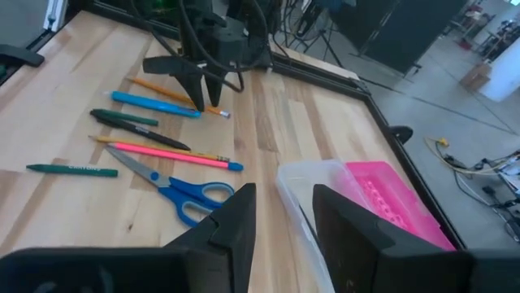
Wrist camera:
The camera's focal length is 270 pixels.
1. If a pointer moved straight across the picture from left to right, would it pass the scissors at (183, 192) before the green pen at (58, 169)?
no
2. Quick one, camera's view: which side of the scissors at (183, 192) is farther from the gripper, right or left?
left
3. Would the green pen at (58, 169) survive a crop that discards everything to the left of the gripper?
no
